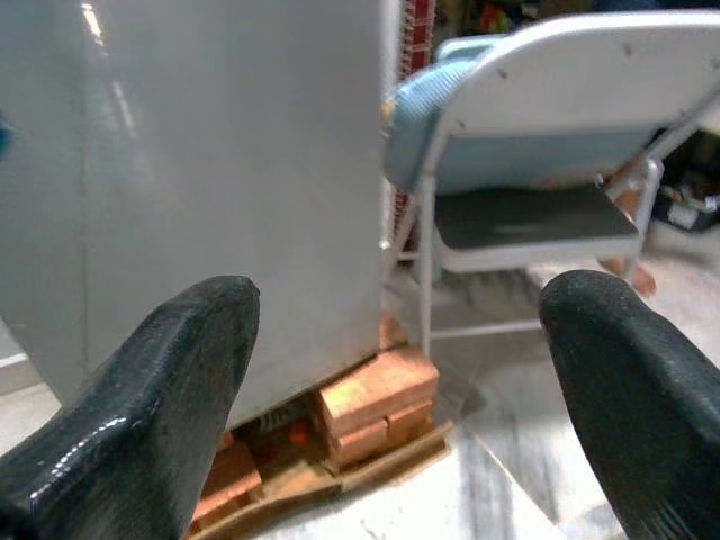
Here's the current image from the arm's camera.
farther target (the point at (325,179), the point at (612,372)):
The point at (325,179).
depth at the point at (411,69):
0.992 metres.
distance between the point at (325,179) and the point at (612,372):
0.498 metres.
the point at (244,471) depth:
0.791 metres.
